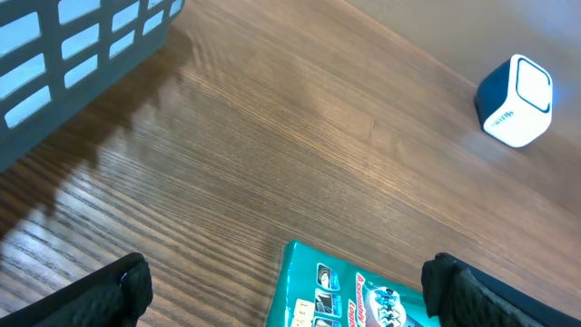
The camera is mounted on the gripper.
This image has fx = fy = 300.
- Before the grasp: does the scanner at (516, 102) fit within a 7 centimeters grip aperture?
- no
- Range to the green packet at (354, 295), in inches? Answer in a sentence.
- The distance between the lens and the green packet at (354, 295) is 8.0 inches.
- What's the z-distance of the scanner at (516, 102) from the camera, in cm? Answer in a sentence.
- The depth of the scanner at (516, 102) is 43.7 centimeters.
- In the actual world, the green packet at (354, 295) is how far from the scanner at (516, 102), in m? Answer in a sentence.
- The segment joining the green packet at (354, 295) and the scanner at (516, 102) has a length of 0.419 meters.
